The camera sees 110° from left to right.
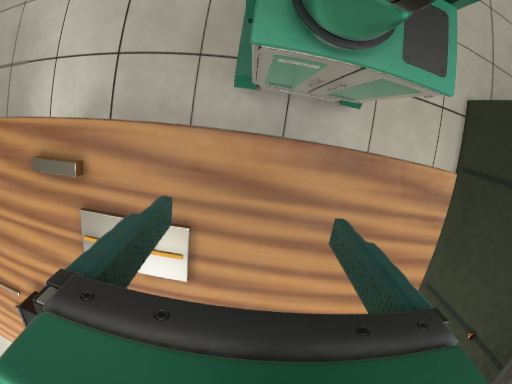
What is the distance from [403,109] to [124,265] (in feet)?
4.50

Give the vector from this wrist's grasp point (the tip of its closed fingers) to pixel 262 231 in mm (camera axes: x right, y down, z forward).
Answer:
(12, 37, 200)

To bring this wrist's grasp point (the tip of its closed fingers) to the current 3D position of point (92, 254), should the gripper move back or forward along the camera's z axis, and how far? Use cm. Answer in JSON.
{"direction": "back", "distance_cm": 10.5}

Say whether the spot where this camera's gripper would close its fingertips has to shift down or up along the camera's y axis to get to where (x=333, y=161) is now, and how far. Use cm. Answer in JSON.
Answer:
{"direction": "up", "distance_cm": 6.9}

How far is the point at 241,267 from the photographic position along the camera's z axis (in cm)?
42.3

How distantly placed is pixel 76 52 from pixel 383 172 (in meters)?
1.48

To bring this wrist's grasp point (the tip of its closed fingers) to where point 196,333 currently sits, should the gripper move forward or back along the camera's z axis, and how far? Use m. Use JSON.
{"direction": "back", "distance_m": 0.146}

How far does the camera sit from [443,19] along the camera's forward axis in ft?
1.15

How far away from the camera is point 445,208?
0.40m

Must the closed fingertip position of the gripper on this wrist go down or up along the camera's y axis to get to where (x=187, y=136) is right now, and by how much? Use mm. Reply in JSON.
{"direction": "up", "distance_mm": 103}

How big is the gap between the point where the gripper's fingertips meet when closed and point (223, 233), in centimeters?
20.9

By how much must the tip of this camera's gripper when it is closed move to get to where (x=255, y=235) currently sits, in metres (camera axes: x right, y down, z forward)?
(0.002, 0.044, 0.201)

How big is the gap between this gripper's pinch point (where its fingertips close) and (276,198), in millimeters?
190

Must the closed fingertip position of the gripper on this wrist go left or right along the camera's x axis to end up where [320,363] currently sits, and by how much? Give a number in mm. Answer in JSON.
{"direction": "right", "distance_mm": 18}

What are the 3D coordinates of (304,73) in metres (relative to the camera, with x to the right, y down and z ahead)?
(0.109, -0.266, 0.552)

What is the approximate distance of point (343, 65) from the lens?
0.42m

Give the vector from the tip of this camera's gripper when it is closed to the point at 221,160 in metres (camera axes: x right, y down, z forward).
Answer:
(-0.047, -0.069, 0.170)

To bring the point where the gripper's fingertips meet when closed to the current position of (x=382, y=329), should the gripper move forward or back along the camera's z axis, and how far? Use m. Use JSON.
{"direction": "back", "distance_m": 0.139}

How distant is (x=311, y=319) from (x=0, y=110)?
199.8 cm

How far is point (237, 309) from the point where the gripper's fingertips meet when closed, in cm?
13.4
